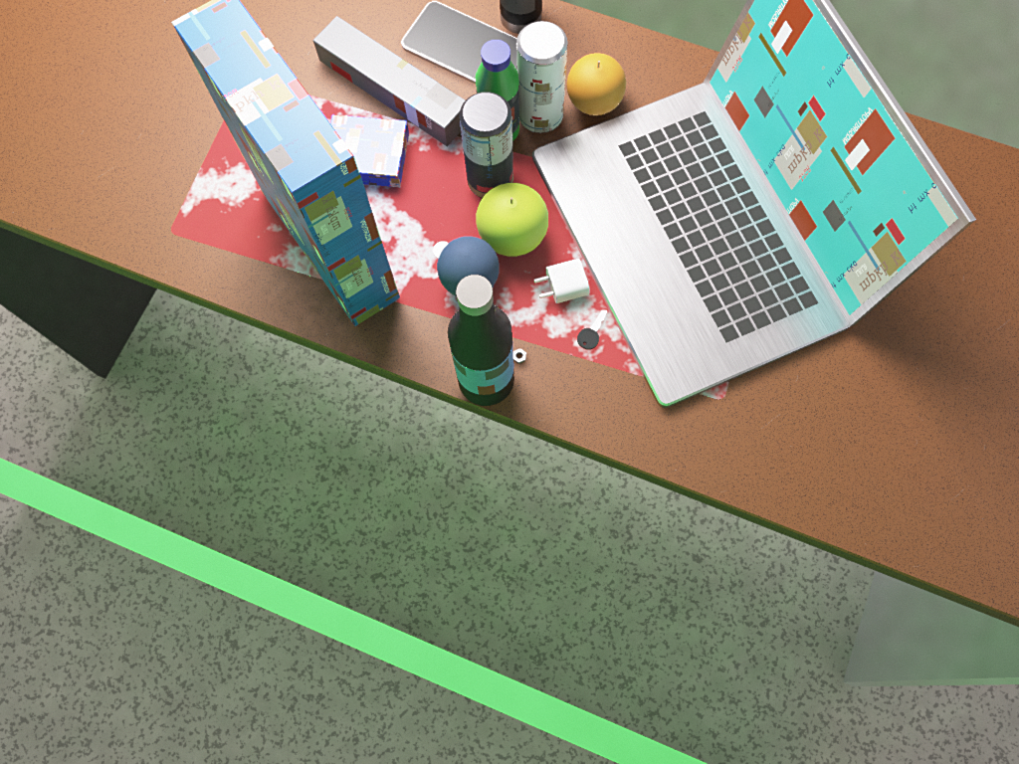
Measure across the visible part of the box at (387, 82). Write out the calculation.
Actual span ≈ 5.3 cm
Opposite edges: (377, 99), (403, 60)
Span in the image = √((403 − 377)² + (99 − 60)²) = 47 px
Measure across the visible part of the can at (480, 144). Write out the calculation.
Actual span ≈ 5.1 cm
Opposite edges: (462, 147), (512, 141)
Span in the image = √((512 − 462)² + (147 − 141)²) = 50 px
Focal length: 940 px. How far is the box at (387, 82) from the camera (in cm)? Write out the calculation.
Depth = focal length × actual span / span in the image = 940 × 5.3 / 47 = 106.0 cm
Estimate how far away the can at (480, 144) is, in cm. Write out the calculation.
Depth = focal length × actual span / span in the image = 940 × 5.1 / 50 = 95.9 cm
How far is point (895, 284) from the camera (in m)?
0.918
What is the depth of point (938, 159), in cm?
107.2
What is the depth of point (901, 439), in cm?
97.1
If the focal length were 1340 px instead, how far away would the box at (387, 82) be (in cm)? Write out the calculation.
Depth = focal length × actual span / span in the image = 1340 × 5.3 / 47 = 151.1 cm
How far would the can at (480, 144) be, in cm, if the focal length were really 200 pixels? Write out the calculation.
Depth = focal length × actual span / span in the image = 200 × 5.1 / 50 = 20.4 cm
